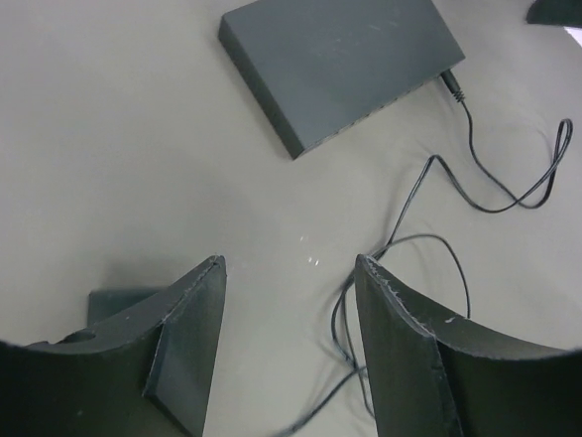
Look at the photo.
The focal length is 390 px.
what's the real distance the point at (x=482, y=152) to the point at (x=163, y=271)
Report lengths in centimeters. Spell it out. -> Twenty-seven centimetres
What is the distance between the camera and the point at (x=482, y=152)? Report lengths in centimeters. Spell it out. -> Thirty-two centimetres
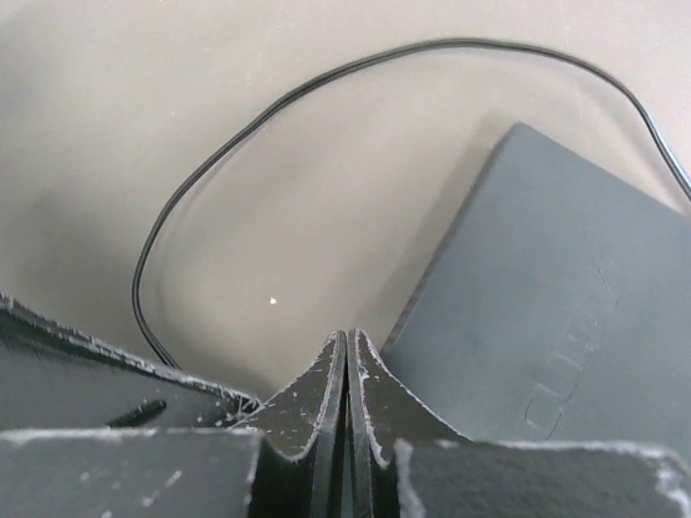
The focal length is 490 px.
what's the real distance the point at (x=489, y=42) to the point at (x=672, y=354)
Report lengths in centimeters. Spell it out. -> Twelve centimetres
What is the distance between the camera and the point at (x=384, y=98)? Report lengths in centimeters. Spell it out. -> Eighteen centimetres
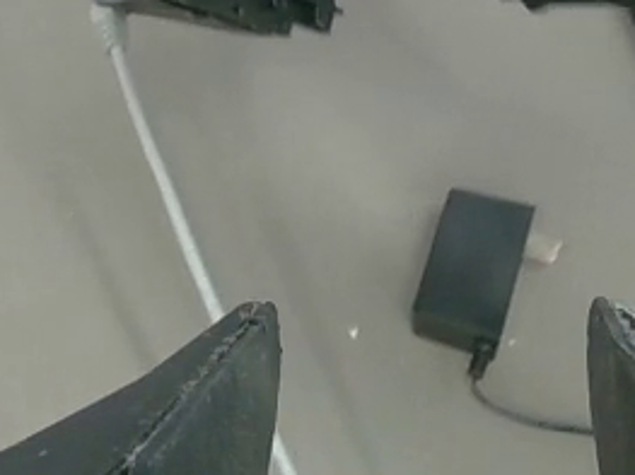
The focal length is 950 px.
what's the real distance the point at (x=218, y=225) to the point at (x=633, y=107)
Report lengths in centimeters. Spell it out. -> Twenty-four centimetres
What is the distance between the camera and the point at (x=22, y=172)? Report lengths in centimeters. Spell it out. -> Fifty-one centimetres
